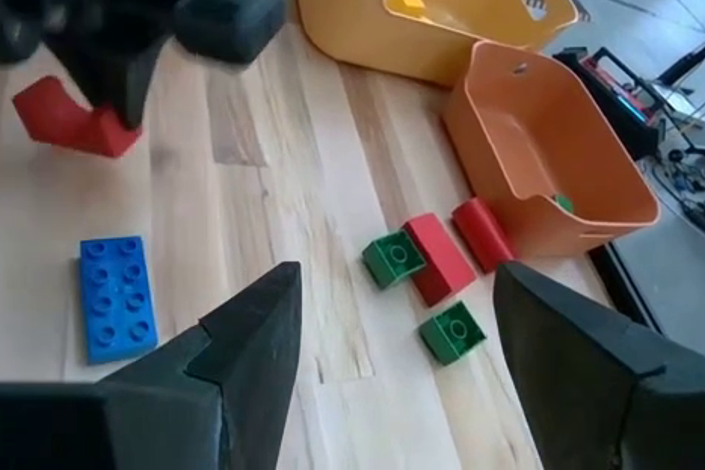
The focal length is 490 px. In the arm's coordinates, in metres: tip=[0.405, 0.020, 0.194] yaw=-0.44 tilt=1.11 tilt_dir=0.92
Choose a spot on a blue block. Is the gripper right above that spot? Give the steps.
Blue block: pixel (115, 281)
Spot straight below the gripper: (219, 469)
Offset right in the picture ≈ -0.074 m
Offset up in the picture ≈ 0.078 m
Picture right, in the arm's axes = (cos(yaw), sin(yaw)) = (cos(-0.44), sin(-0.44)) = (0.905, -0.426)
Picture up, in the arm's axes = (-sin(yaw), cos(yaw)) = (0.426, 0.905)
Move = offset right · picture right + offset up · picture up = -0.074 · (0.905, -0.426) + 0.078 · (0.426, 0.905) = (-0.034, 0.102) m
New position = tip + move = (0.405, 0.020) + (-0.034, 0.102) = (0.371, 0.122) m
Distance to move = √((-0.034)² + 0.102²) = 0.108 m
Lined up (within 0.02 m)? 0.108 ≥ 0.02, so no
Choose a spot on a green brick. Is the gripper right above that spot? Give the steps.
Green brick: pixel (450, 331)
Spot straight below the gripper: (219, 469)
Offset right in the picture ≈ 0.138 m
Offset up in the picture ≈ 0.092 m
Picture right, in the arm's axes = (cos(yaw), sin(yaw)) = (cos(-0.44), sin(-0.44)) = (0.905, -0.426)
Picture up, in the arm's axes = (-sin(yaw), cos(yaw)) = (0.426, 0.905)
Move = offset right · picture right + offset up · picture up = 0.138 · (0.905, -0.426) + 0.092 · (0.426, 0.905) = (0.164, 0.024) m
New position = tip + move = (0.405, 0.020) + (0.164, 0.024) = (0.569, 0.044) m
Distance to move = √(0.164² + 0.024²) = 0.166 m
Lined up (within 0.02 m)? 0.166 ≥ 0.02, so no
